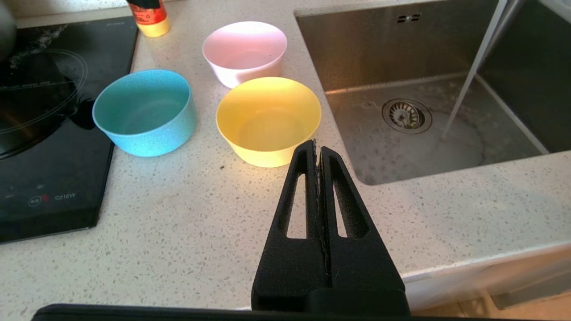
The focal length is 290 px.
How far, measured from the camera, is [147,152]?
1.094 feet

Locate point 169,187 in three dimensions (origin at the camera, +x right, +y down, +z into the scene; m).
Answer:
(-0.134, 0.026, 0.332)

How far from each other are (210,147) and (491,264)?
330 mm

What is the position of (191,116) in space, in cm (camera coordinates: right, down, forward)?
(-11.3, -5.7, 34.3)

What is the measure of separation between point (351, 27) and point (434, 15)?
188mm

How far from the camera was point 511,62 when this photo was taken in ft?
2.153

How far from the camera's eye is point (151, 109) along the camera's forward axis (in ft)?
1.274

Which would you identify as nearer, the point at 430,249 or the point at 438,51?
the point at 430,249

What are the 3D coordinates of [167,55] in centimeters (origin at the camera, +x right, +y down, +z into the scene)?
(-19.6, -18.1, 47.6)

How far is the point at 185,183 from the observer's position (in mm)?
334

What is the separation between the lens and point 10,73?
442mm

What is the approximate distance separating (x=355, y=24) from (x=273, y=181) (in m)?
0.447

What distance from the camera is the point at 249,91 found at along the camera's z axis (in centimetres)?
36.8

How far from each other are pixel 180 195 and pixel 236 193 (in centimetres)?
6.3

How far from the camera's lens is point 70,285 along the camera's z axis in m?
0.273

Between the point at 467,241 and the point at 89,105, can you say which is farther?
the point at 89,105

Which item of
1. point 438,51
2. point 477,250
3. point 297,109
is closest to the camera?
point 477,250

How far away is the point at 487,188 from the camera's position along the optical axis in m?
0.319

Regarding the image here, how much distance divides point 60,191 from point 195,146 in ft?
0.517

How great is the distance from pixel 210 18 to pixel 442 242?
1.748 feet

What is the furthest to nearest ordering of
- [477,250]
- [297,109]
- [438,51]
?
[438,51] → [297,109] → [477,250]

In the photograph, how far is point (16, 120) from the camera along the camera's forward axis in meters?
0.386

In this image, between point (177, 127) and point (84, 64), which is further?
point (84, 64)
